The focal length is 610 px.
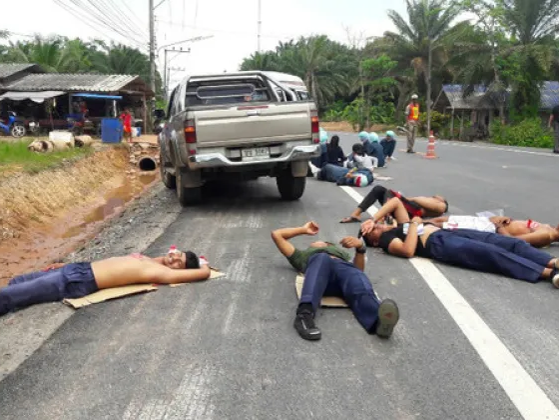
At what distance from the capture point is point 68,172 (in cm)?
1604

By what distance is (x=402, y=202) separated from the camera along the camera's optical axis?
7746 mm

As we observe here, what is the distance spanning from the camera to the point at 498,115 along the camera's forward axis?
4123 cm

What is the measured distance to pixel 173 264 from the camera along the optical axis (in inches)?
219

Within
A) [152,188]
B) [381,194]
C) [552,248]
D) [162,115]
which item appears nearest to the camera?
[552,248]

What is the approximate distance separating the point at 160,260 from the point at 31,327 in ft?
4.74

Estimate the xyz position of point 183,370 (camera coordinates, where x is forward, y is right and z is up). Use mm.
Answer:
(3697, -586, -974)

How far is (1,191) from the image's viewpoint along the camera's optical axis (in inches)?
454

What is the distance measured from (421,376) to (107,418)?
5.93 ft

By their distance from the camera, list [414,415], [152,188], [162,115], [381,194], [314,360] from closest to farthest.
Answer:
[414,415] → [314,360] → [381,194] → [162,115] → [152,188]

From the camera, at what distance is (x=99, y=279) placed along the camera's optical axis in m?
5.17

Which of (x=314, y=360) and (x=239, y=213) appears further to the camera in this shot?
(x=239, y=213)

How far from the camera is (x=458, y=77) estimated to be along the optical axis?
123ft

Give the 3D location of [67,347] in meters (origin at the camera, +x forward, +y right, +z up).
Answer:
(4.08, -1.43, -0.92)

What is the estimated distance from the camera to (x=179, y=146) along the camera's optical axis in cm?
922

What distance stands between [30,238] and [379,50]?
4608 centimetres

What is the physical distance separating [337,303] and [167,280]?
5.16ft

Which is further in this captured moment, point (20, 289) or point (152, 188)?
point (152, 188)

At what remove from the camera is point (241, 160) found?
358 inches

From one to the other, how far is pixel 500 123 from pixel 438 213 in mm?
30237

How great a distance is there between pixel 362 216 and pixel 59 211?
779 centimetres

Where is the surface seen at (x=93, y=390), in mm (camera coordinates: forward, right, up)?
(3437, -1056, -1022)

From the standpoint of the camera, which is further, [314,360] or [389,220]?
[389,220]
